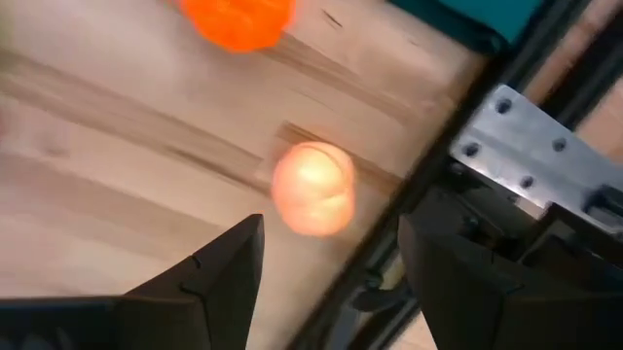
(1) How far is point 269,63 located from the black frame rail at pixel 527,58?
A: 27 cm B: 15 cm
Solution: B: 15 cm
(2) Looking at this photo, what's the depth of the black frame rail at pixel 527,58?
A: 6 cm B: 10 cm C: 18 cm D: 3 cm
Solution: C: 18 cm
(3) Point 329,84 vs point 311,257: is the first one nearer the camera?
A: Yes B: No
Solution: A: Yes
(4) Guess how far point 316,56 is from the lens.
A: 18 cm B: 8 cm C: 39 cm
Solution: A: 18 cm
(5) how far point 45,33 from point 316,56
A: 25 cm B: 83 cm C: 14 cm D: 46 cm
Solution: C: 14 cm
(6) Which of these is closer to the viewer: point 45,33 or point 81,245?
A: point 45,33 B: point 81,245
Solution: A: point 45,33
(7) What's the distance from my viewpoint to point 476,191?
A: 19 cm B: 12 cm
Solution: A: 19 cm
